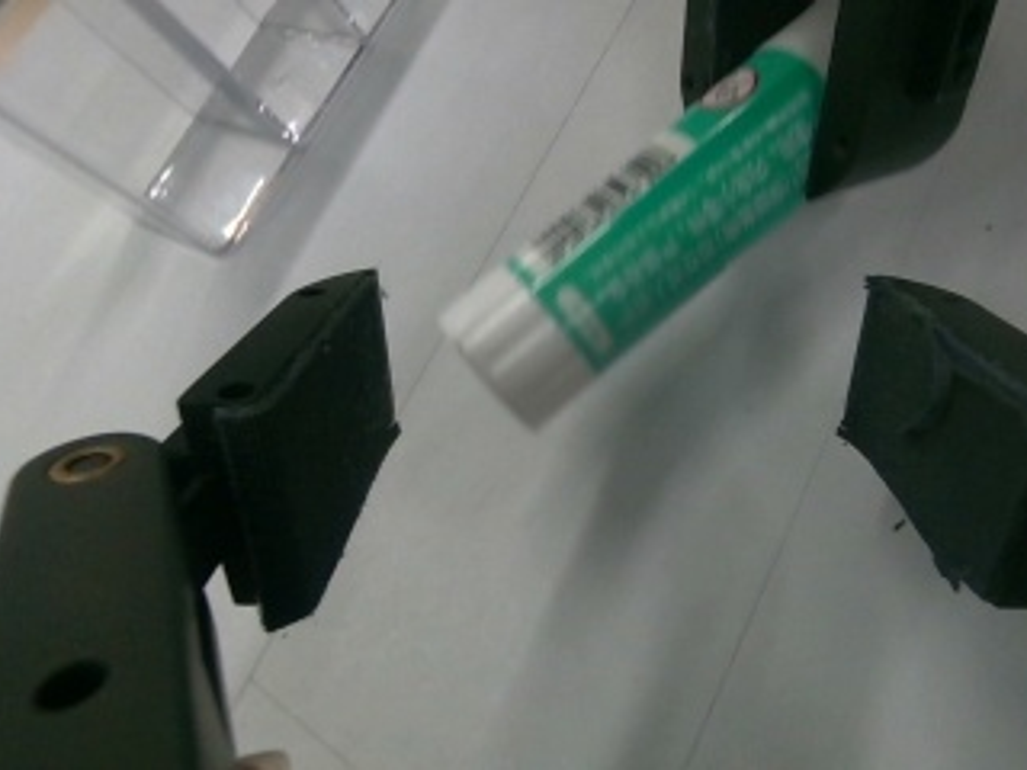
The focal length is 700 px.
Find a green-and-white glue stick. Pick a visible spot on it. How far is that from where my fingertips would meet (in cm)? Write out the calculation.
Where the fingertips would meet: pixel (605, 355), depth ≈ 10.8 cm
Green-and-white glue stick: pixel (595, 280), depth ≈ 10.6 cm
Forward = object depth - fingertip depth = 10.6 - 10.8 = -0.2 cm
Right of the fingertips ≈ -0.2 cm
Down from the fingertips ≈ -1.1 cm
Distance = sqrt(forward^2 + right^2 + down^2) = sqrt((-0.2)^2 + (-0.2)^2 + (-1.1)^2) = 1.1 cm
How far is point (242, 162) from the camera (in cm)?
22.5
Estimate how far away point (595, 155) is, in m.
0.174
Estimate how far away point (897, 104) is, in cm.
10.3
